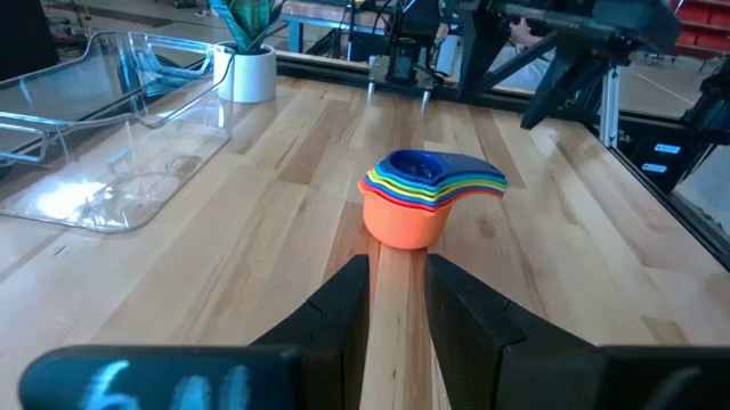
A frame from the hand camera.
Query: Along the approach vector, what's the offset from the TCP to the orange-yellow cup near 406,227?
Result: Still 19.8 centimeters.
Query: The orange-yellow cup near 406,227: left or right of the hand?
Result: Should be right.
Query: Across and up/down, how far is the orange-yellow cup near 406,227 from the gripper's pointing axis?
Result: Move the gripper 2.3 centimeters right and 6.9 centimeters down.
